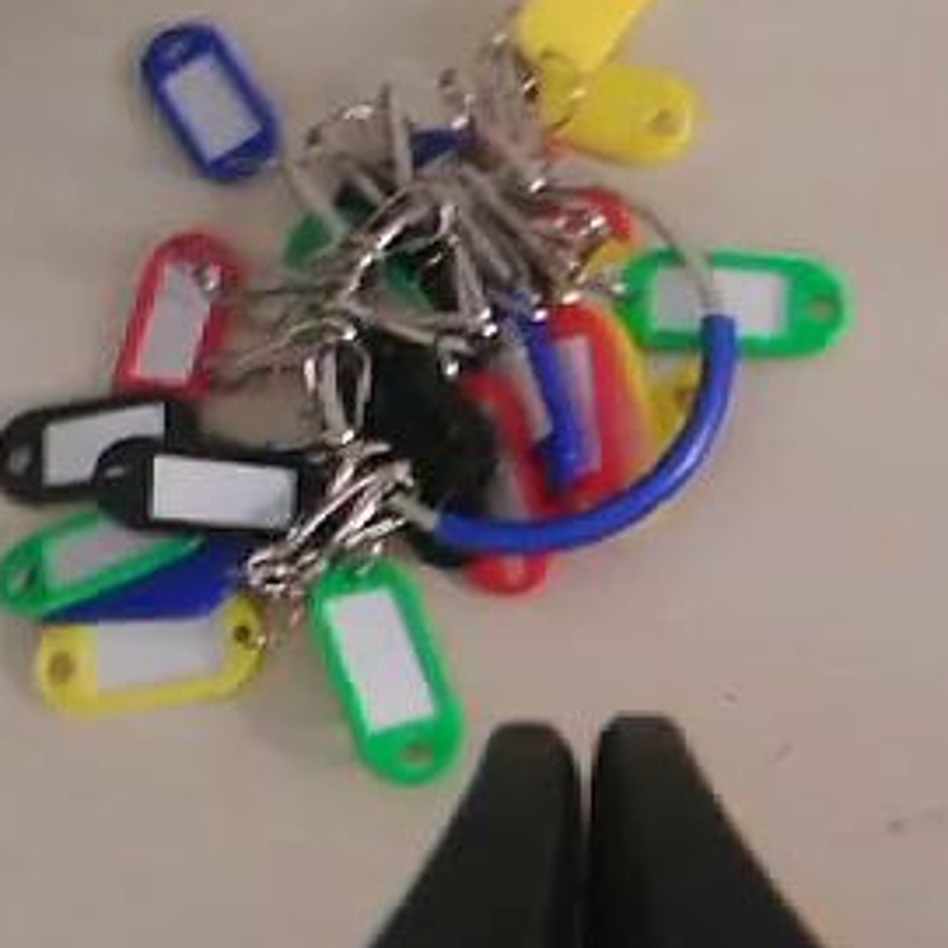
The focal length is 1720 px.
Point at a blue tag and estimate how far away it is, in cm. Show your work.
Location: (225, 124)
Endpoints: (169, 127), (251, 74)
Apparent size = sqrt((251 - 169)**2 + (127 - 74)**2) = 98 px
Real size ~ 2.3 cm
Distance = focal length * real size / apparent size = 1720 * 2.3 / 98 = 40.4 cm
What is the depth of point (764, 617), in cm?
33.7
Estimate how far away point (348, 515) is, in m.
0.344
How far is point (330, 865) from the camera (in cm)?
33.3
